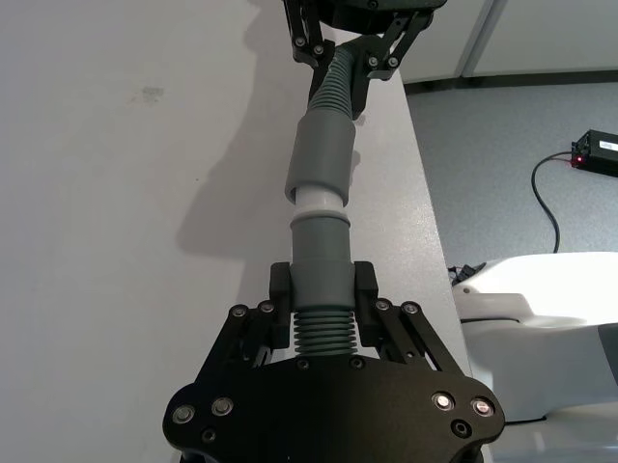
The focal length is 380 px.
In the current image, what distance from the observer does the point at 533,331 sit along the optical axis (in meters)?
0.530

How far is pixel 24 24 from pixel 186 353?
0.341 m

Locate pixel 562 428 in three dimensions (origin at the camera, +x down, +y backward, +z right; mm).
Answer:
(255, -490, 331)

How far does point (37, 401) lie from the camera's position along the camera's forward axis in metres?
0.192

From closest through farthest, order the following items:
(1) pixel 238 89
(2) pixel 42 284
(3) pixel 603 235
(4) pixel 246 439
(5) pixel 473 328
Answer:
(4) pixel 246 439, (2) pixel 42 284, (1) pixel 238 89, (5) pixel 473 328, (3) pixel 603 235

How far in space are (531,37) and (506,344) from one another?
781mm

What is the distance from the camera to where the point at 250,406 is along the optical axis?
0.103 m

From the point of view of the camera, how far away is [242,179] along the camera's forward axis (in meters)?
0.276

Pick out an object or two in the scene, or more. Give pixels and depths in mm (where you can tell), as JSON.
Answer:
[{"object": "small black box", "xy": [600, 152], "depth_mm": 960}, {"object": "grey floor", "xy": [520, 164], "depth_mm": 958}, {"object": "black cable", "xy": [540, 201]}]

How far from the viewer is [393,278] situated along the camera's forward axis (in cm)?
24.0

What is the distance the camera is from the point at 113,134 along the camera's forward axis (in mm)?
288

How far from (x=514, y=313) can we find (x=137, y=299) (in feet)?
1.792

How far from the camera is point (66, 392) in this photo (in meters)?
0.195

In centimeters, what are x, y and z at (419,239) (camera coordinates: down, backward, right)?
(0.4, -25.1, 7.4)

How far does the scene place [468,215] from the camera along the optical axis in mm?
873

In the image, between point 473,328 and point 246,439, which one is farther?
point 473,328

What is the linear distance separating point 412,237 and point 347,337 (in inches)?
4.91

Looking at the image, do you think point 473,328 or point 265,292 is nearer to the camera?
point 265,292
